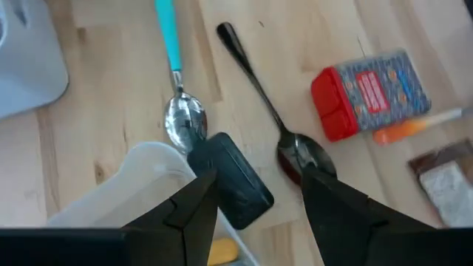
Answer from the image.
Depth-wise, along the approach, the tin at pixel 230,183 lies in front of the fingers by 0.029m.
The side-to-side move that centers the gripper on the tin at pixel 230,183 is 0.015m left.
